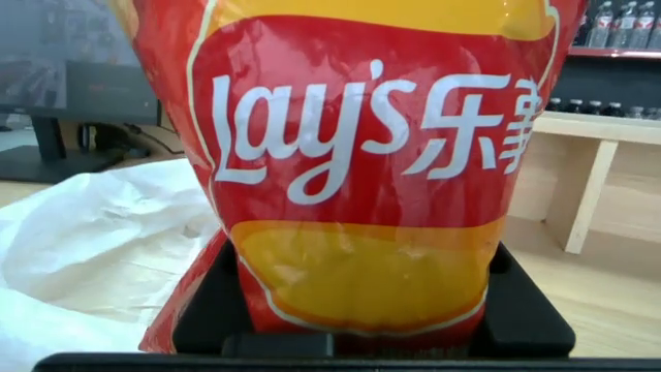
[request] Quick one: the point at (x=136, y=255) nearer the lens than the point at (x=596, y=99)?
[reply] Yep
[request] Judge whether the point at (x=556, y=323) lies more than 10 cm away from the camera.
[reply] Nope
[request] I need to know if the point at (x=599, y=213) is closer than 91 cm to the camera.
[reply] Yep
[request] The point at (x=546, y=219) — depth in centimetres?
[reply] 49.6 cm
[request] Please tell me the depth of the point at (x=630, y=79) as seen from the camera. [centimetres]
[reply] 166.3 cm
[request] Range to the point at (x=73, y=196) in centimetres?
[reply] 31.8 cm
